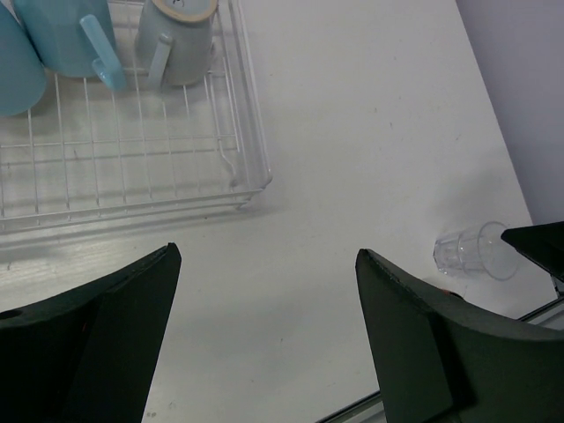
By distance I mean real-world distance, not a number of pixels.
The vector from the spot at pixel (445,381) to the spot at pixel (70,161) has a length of 427 millimetres.
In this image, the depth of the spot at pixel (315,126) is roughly 514 millimetres.
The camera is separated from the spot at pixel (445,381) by 70 millimetres.
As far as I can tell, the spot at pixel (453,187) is 593 millimetres from the camera.
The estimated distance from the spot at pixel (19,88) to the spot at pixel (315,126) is 354 millimetres.
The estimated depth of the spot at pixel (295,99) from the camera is 511 millimetres.
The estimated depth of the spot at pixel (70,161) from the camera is 386 millimetres.
